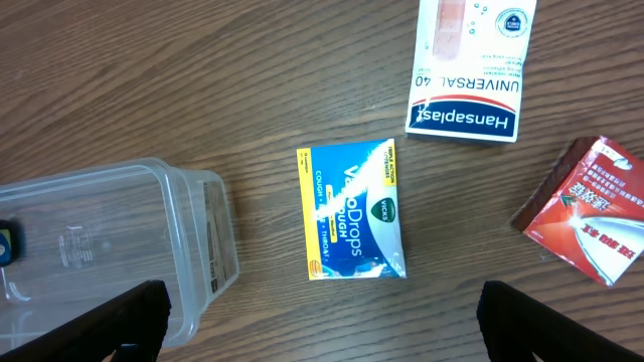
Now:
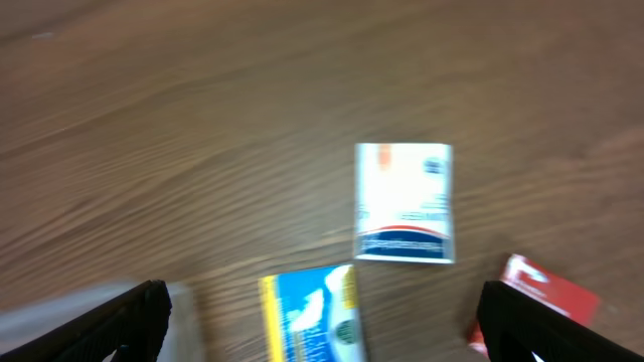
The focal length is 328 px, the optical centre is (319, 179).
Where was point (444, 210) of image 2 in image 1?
[515, 78]
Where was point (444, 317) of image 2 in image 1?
[493, 204]
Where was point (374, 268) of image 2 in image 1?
[421, 149]
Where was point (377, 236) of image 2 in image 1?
[435, 107]
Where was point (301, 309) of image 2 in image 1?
[337, 184]
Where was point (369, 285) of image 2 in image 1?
[413, 166]
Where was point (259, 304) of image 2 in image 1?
[291, 179]
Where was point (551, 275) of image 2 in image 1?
[636, 161]
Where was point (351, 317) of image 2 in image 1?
[390, 195]
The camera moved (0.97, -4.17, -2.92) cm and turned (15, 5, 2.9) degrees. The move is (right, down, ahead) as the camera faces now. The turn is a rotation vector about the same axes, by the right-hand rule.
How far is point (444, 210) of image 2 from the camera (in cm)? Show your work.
Same point in image 1: (515, 78)
Lens distortion: small
With the camera's turn undone = (515, 78) rotated by (-15, -5, -2.9) degrees = (467, 161)
Shift in y = 161 − 210 = -49 px
Pixels from centre = 161 − 179 = -18 px
Depth = (focal length × move down − pixels from centre × move ahead) ÷ shift = (328 × (-4.17) − (-18) × (-2.92)) ÷ (-49) = (-1367.76 − 52.56) ÷ (-49) = -1420.32 ÷ (-49) = 29.0 cm
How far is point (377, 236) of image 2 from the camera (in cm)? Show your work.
Same point in image 1: (435, 107)
Lens distortion: small
With the camera's turn undone = (435, 107) rotated by (-15, -5, -2.9) degrees = (400, 190)
Shift in y = 190 − 236 = -46 px
Pixels from centre = 190 − 179 = 11 px
Depth = (focal length × move down − pixels from centre × move ahead) ÷ shift = (328 × (-4.17) − 11 × (-2.92)) ÷ (-46) = (-1367.76 − (-32.12)) ÷ (-46) = -1335.64 ÷ (-46) = 29.0 cm
